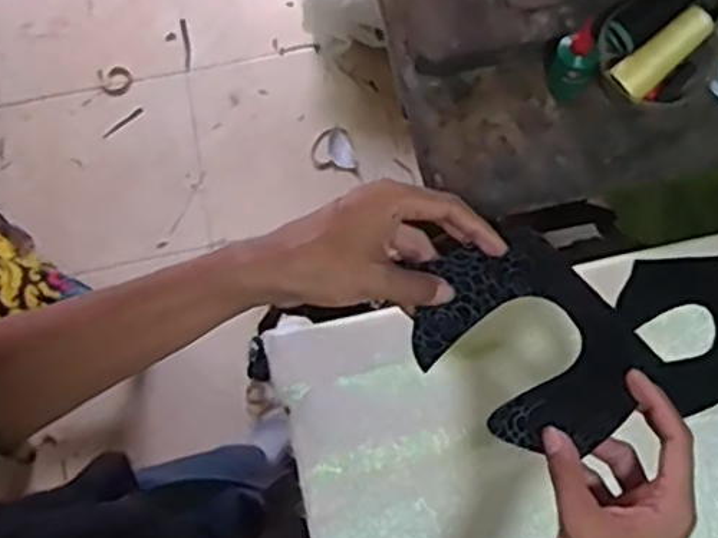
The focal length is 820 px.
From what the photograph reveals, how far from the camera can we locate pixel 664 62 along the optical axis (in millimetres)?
819

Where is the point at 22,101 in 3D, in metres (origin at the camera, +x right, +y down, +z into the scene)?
(-0.706, -0.356, 1.753)

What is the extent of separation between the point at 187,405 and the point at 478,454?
89.1 centimetres

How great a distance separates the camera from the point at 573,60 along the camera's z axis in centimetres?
81.3

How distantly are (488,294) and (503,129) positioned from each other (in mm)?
394

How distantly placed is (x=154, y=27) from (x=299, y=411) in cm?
126.8

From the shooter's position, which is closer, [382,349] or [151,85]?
[382,349]

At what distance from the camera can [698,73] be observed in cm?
83.9

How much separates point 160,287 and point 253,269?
0.174ft

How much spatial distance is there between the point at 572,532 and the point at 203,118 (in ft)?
4.758

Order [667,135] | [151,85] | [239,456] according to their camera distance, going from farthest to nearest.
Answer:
[151,85]
[239,456]
[667,135]

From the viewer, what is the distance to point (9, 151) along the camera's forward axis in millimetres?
1712

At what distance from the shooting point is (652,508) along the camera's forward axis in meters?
0.452

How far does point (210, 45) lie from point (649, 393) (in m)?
1.521

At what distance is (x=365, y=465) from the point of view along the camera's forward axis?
0.779 meters

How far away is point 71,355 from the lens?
46.6 centimetres

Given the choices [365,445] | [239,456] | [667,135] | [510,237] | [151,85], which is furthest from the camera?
[151,85]

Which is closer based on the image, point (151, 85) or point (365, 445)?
point (365, 445)

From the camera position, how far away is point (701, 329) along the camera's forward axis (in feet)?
2.582

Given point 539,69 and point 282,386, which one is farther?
point 539,69

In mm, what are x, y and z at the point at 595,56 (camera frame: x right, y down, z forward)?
(243, -219, 817)

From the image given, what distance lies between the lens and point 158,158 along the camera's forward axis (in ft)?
5.681

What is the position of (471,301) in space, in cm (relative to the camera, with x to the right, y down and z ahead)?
(7.3, 2.1, 52.4)
